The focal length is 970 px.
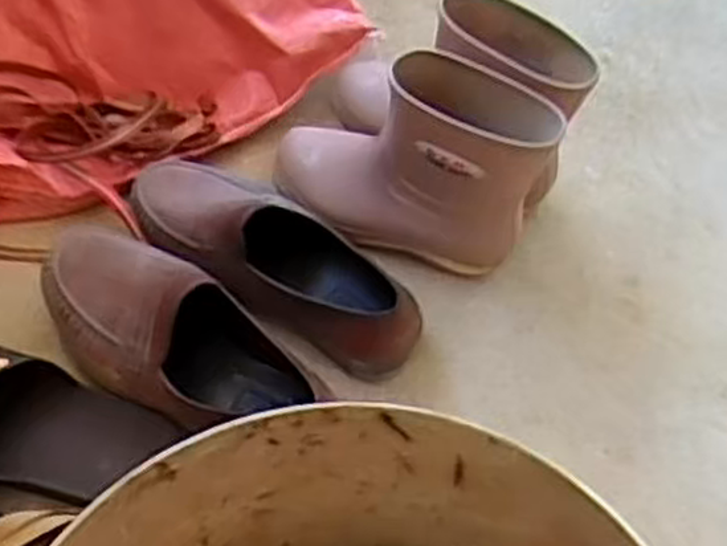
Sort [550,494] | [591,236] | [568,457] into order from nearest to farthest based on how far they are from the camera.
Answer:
[550,494] → [568,457] → [591,236]

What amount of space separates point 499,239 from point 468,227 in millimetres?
28

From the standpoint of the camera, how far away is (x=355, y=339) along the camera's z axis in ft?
2.48

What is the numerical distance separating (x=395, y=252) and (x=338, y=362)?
0.11 m

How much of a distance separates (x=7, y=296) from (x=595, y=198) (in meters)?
0.51

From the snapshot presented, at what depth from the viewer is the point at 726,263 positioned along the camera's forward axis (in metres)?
0.83

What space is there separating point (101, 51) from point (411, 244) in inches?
13.44

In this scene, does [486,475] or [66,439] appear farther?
[66,439]

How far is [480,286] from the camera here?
2.653 feet

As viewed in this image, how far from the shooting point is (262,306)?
756 mm

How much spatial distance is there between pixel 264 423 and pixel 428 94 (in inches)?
13.01

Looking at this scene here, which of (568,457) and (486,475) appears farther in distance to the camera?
(568,457)

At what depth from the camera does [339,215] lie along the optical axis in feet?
2.64

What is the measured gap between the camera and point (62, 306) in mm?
759

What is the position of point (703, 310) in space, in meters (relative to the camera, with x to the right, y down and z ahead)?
(0.286, 0.032, 0.814)

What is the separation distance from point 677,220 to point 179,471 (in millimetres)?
557

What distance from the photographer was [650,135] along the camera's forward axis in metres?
0.90

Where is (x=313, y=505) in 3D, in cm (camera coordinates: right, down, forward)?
(-2.8, 12.9, 54.0)

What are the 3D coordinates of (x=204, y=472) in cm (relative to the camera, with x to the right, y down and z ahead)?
(-7.5, 9.4, 46.2)

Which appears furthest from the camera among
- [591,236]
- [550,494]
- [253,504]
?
[591,236]

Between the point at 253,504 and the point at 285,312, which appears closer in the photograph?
the point at 253,504

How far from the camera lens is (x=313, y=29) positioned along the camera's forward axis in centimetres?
86.3

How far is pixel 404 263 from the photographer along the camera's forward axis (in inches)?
31.92
